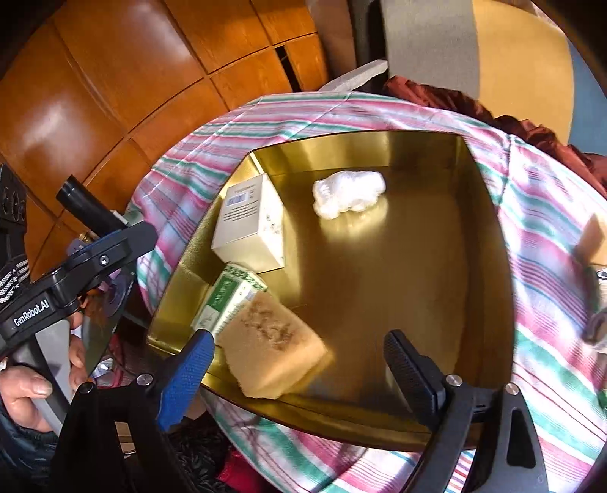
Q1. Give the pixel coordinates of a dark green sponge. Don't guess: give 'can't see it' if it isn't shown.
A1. can't see it

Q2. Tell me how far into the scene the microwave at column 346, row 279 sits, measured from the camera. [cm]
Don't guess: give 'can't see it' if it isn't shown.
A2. can't see it

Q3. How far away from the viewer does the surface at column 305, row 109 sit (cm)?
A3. Estimated at 44.3 cm.

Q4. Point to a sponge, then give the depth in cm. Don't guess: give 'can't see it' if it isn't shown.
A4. column 269, row 341, 15.2 cm

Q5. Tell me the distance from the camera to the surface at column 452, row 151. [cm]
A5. 19.4 cm, roughly.

